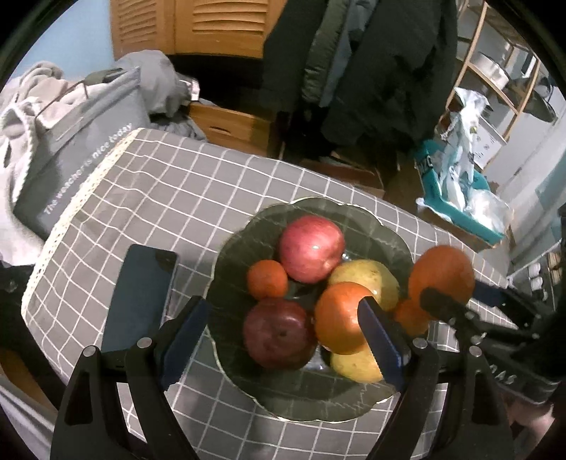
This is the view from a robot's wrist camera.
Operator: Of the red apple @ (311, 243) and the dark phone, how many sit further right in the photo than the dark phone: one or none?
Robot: one
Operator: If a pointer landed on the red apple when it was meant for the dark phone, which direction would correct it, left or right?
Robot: left
